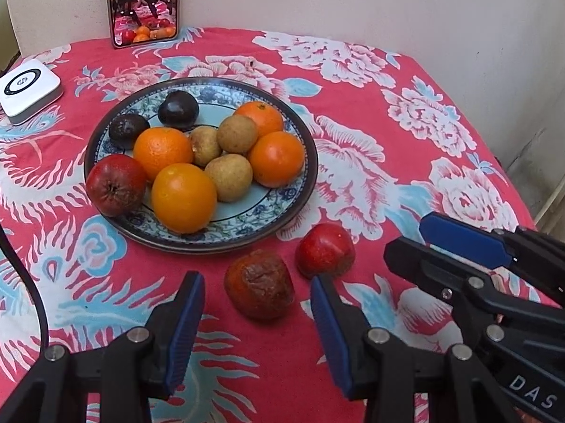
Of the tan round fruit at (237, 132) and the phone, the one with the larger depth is the phone.
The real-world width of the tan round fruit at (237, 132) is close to 23mm.
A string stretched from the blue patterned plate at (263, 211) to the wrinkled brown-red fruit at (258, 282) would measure 54mm.
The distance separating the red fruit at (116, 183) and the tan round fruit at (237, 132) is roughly 70mm.
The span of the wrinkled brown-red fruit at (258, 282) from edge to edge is 29mm.
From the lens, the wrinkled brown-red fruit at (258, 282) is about 121mm away.
